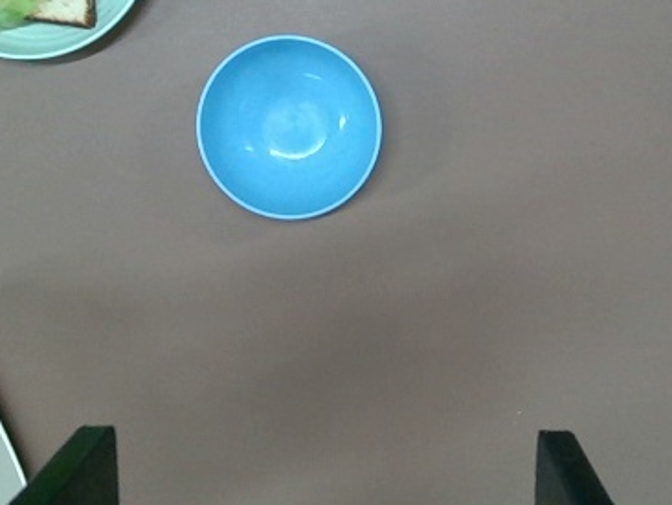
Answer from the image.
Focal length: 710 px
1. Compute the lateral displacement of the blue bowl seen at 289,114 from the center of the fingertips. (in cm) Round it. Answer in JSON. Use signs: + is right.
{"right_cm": -6}
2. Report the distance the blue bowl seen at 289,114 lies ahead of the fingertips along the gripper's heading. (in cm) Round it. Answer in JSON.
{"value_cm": 40}
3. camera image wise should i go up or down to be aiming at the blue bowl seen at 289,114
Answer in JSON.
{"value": "up"}
